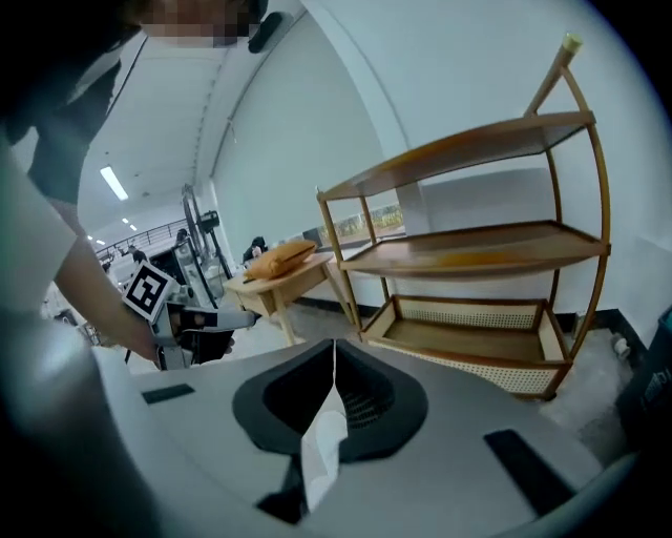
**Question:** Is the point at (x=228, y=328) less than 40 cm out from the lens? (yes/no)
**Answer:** Yes

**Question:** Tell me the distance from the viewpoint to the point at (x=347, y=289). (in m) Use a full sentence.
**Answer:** Measured from the camera, the point at (x=347, y=289) is 0.536 m away.

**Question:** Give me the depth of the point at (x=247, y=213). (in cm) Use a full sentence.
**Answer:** In camera coordinates, the point at (x=247, y=213) has a depth of 191.3 cm.

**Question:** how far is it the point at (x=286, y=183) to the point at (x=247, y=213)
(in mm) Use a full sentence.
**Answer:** Measured in 3D, the distance from the point at (x=286, y=183) to the point at (x=247, y=213) is 1032 mm.

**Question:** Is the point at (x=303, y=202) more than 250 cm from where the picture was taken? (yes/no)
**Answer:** No

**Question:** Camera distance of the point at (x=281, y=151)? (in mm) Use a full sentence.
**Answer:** The depth of the point at (x=281, y=151) is 1125 mm.

